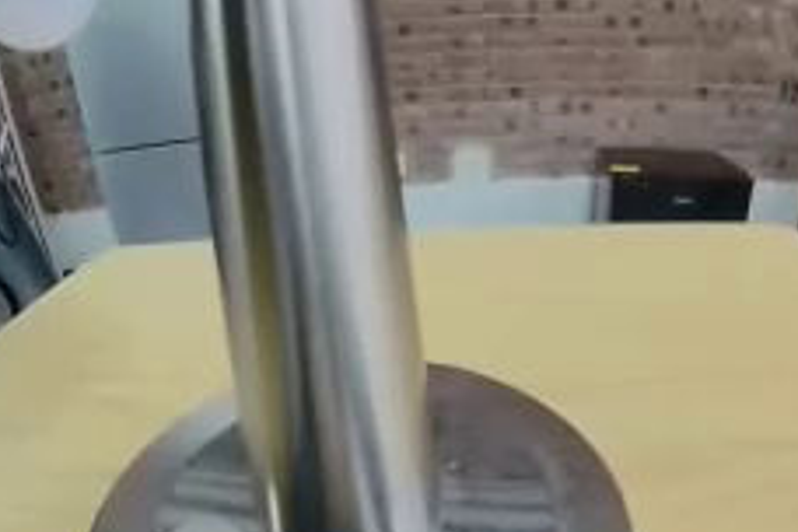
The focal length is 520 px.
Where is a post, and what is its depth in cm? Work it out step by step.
Position in the image: (295, 138)
Edges: (204, 137), (387, 109)
Apparent size = √((387 − 204)² + (137 − 109)²) = 185 px
Real size ≈ 3.1 cm
Depth = focal length × real size ÷ apparent size = 520 × 3.1 ÷ 185 = 8.7 cm
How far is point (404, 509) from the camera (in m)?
0.10
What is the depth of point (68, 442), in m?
0.21
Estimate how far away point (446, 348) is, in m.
0.27
